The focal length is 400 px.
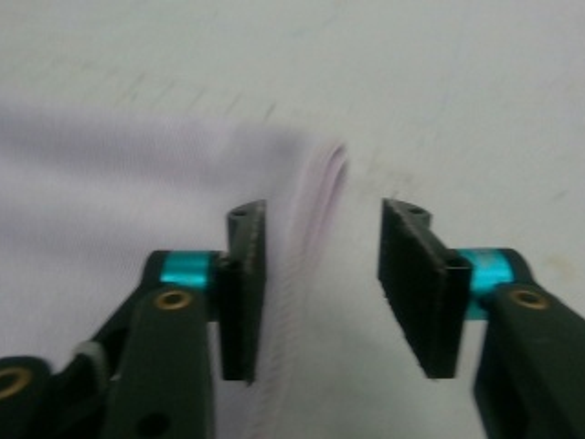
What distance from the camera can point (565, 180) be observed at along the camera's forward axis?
155mm

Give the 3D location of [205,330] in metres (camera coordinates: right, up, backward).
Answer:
(-0.013, -0.017, -0.061)

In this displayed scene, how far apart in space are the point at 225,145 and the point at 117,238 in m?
0.060

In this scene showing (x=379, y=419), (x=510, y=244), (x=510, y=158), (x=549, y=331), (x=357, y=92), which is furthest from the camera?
(x=357, y=92)

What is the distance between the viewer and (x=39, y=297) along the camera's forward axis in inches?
5.32

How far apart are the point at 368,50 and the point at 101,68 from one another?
14.7cm

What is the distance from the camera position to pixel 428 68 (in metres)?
0.202

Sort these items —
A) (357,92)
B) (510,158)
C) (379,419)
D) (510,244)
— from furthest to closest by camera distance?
(357,92)
(510,158)
(510,244)
(379,419)

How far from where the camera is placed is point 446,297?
2.85 inches

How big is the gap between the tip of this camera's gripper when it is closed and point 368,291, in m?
0.031

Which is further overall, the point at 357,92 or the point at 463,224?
the point at 357,92

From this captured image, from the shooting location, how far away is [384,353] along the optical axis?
4.66 inches

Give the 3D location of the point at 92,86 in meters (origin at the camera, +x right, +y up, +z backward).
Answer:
(-0.107, 0.071, -0.208)

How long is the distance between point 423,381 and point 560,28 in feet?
0.697

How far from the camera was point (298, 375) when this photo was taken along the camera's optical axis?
0.379 ft

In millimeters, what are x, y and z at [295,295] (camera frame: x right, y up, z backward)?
(1, -25, -131)

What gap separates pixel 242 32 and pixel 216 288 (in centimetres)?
20.0

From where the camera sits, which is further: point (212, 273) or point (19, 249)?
point (19, 249)

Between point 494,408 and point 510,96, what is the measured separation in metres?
0.162

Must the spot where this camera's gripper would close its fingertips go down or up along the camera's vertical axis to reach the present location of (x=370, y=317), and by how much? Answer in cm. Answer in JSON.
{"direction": "down", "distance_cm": 2.4}

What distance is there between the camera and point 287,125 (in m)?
0.181

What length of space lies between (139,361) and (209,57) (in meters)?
0.199

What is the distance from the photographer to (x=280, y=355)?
0.392ft

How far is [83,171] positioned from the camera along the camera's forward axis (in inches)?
6.72

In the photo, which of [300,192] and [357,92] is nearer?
[300,192]

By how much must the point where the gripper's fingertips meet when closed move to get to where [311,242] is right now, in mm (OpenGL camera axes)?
(1, -2, -31)

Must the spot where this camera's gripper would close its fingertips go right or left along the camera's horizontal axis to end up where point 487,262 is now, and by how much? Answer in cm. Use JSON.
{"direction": "right", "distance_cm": 3.2}
